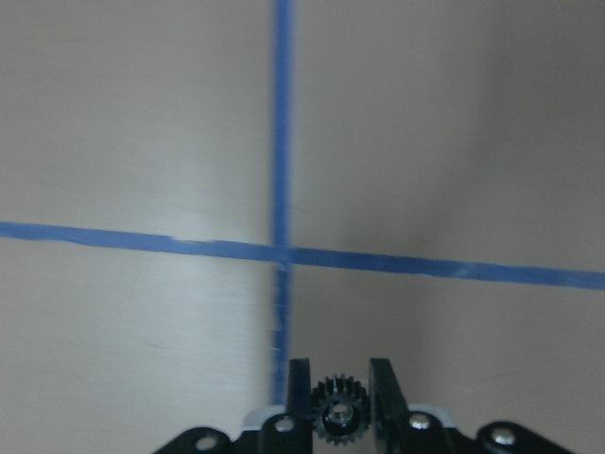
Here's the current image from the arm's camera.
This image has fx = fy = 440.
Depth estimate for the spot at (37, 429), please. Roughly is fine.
Roughly 290 mm

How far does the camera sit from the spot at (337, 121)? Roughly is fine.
Roughly 239 mm

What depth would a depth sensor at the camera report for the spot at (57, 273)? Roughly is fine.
Roughly 268 mm

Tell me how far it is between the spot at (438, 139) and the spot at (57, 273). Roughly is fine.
Roughly 238 mm

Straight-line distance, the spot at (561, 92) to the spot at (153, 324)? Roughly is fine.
Roughly 265 mm

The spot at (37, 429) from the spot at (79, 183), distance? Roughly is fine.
Roughly 170 mm

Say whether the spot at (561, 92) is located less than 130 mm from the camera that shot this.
Nope

